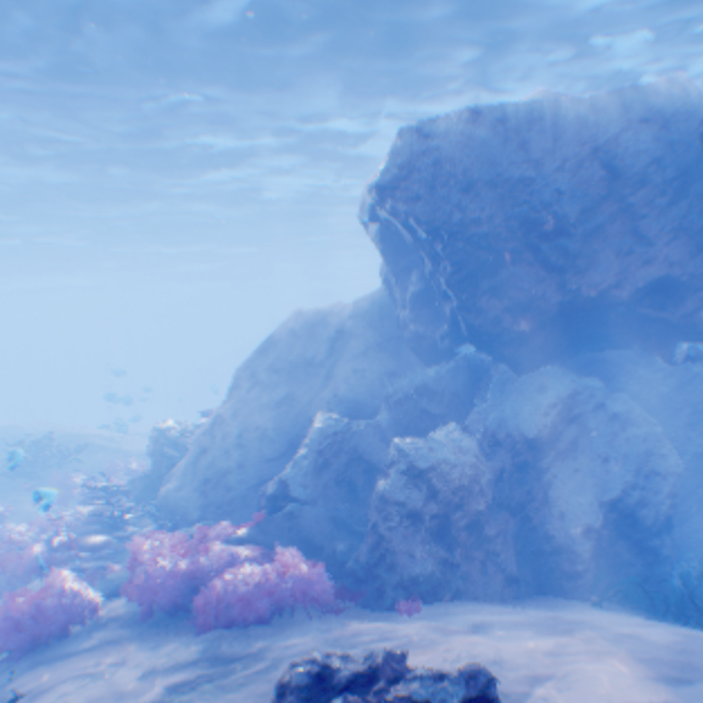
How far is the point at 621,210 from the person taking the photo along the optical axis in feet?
33.8

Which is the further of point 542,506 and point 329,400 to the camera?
point 329,400

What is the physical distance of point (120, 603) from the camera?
35.7ft

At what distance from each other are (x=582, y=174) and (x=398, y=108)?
48.5 feet

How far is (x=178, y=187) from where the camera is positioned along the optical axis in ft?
109

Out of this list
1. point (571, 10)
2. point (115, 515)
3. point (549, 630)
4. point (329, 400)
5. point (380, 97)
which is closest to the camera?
point (549, 630)

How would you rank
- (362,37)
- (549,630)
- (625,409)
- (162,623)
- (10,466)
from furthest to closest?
(10,466)
(362,37)
(625,409)
(162,623)
(549,630)

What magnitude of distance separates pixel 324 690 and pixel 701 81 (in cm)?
2316

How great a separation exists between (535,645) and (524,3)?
14973 millimetres

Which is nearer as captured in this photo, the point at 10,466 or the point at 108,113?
the point at 108,113

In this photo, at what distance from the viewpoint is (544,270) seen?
10783 mm

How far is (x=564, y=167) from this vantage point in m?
10.3

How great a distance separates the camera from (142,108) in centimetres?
2345

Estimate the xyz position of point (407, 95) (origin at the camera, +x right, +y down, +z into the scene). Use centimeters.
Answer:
(188, -740, 2291)

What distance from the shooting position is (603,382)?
42.5 feet

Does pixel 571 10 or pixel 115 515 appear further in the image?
pixel 571 10

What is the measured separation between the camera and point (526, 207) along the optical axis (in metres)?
10.6

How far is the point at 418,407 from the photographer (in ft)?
41.3

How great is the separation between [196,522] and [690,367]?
401 inches

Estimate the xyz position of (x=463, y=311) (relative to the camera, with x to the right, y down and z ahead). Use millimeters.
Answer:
(1892, -590, 11821)

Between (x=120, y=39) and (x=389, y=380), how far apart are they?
1074 cm

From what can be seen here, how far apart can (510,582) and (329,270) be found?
57754 mm

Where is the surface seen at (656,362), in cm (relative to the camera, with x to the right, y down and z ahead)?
(585, 24, 1317)
